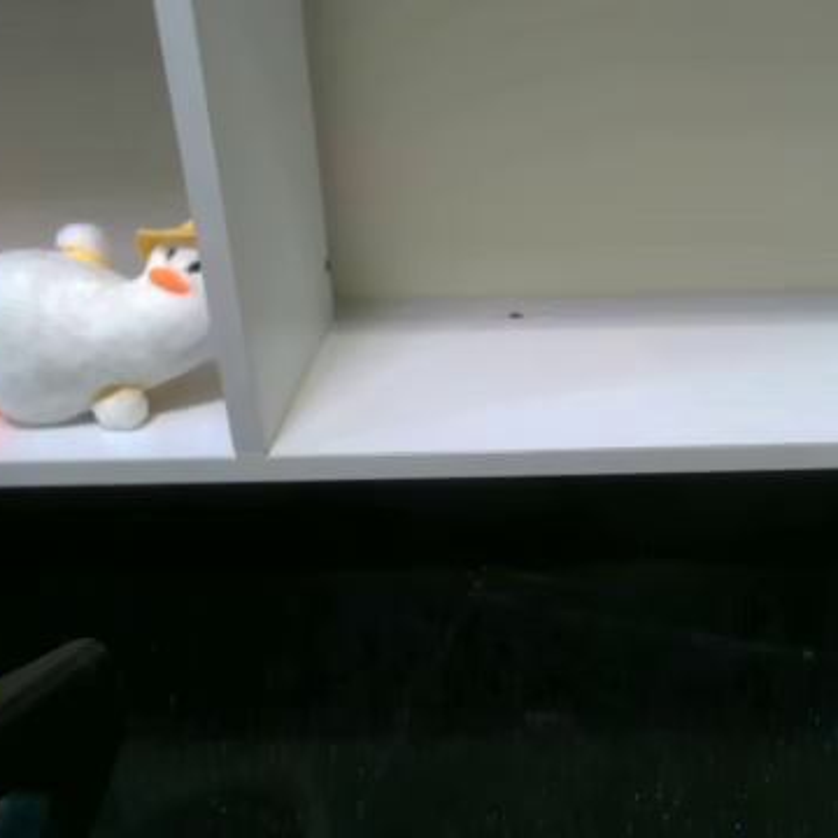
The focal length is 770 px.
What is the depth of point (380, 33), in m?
0.408
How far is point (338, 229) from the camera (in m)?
0.457
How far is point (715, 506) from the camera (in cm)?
41.4
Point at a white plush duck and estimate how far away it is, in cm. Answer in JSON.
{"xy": [80, 336], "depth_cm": 31.9}
